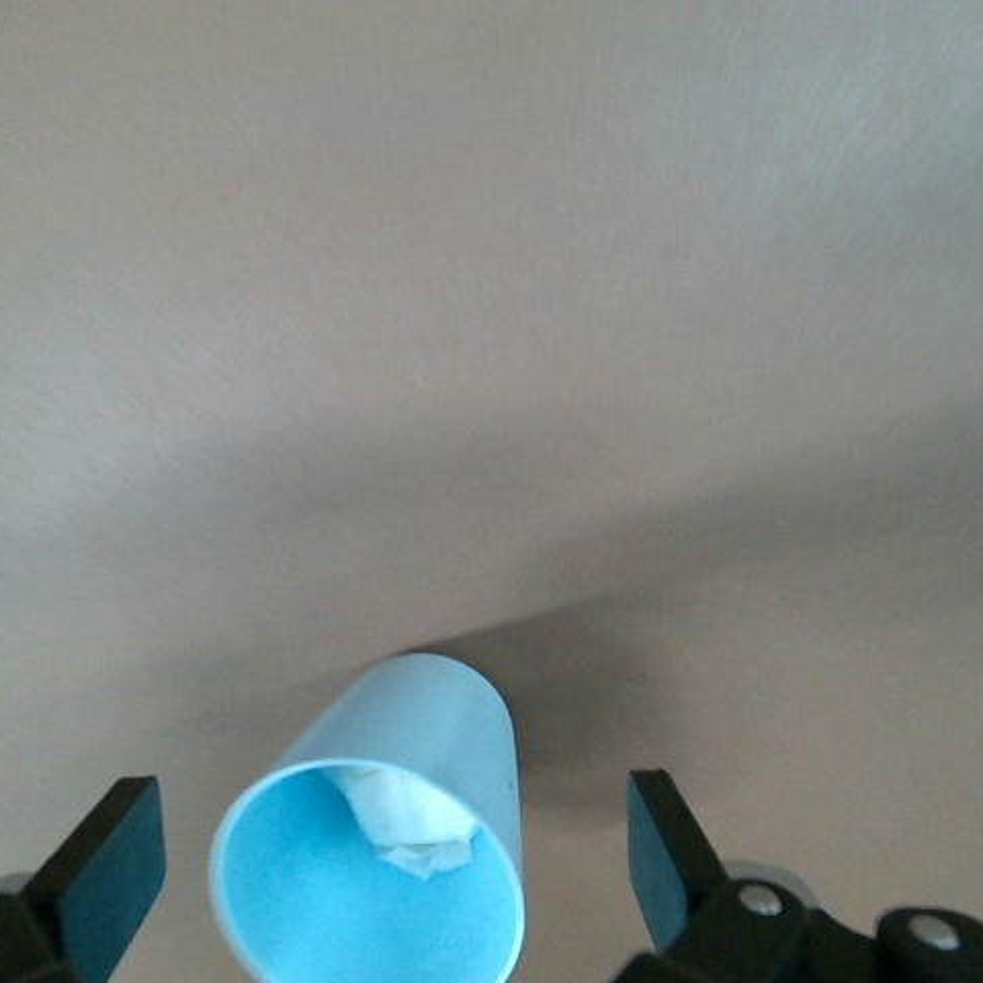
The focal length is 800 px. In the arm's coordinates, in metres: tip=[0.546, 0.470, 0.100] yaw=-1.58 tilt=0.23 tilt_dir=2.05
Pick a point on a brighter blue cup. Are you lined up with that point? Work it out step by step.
Brighter blue cup: at (312, 910)
Going straight down, the gripper lands at: (413, 751)
Offset right in the image ≈ -0.031 m
Offset up in the image ≈ -0.054 m
Image right, in the arm's axes = (cos(yaw), sin(yaw)) = (cos(-1.58), sin(-1.58)) = (-0.009, -1.000)
Image up, in the arm's axes = (-sin(yaw), cos(yaw)) = (1.000, -0.009)
Move = offset right * image right + offset up * image up = -0.031 * (-0.009, -1.000) + (-0.054) * (1.000, -0.009) = (-0.054, 0.031) m
Target = tip + move = (0.546, 0.470) + (-0.054, 0.031) = (0.492, 0.501) m
Length of the move = sqrt((-0.054)^2 + 0.031^2) = 0.062 m
Lined up (within 0.02 m)? 0.062 >= 0.02, so no
